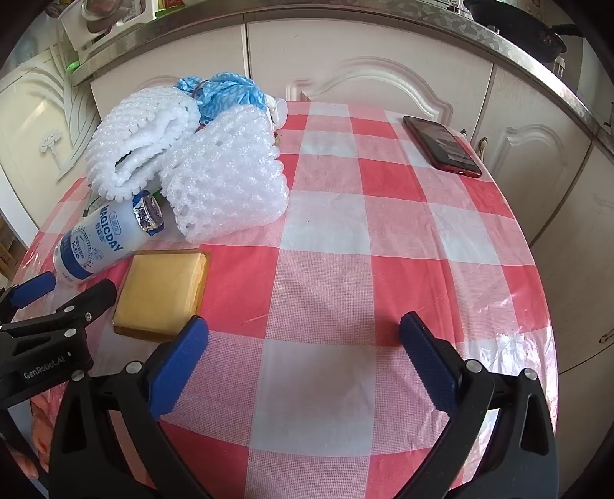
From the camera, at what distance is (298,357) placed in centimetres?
11.2

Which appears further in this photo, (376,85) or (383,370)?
(376,85)

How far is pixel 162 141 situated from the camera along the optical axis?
0.11 m

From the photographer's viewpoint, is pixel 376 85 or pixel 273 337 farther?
pixel 376 85

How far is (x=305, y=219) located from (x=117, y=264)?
0.507 ft

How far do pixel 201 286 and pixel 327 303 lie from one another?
7.4cm

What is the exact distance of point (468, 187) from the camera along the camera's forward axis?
0.18m

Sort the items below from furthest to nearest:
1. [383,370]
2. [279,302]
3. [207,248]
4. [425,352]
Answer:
[207,248] → [279,302] → [383,370] → [425,352]

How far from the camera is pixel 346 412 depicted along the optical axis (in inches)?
3.76

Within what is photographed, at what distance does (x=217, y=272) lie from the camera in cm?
14.1

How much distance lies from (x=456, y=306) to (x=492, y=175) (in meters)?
0.46

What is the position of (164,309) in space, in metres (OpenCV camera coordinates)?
(-0.082, 0.035, 0.117)

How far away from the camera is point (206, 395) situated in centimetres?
10.0

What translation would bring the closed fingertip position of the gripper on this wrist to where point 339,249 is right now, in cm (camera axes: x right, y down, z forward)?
(2.1, -3.7, 1.9)

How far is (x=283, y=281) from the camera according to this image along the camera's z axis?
0.447ft

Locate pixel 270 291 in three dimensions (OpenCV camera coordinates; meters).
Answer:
(-0.019, 0.024, 0.133)

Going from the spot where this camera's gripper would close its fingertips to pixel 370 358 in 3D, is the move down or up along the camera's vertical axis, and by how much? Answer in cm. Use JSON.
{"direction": "down", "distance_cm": 2.0}

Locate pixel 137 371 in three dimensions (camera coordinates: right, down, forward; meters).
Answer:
(-0.061, 0.044, 0.062)

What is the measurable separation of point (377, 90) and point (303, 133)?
194 millimetres

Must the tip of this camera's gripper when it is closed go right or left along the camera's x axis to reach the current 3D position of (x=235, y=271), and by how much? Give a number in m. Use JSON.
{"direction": "left", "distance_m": 0.043}

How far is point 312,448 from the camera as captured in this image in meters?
0.09

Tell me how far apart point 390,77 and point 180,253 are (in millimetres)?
377

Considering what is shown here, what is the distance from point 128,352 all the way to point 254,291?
0.317 feet

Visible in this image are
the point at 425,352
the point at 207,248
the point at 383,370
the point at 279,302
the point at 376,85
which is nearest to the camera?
the point at 425,352

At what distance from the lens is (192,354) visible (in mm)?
94

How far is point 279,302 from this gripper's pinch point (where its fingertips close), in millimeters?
17

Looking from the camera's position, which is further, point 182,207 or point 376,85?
point 376,85
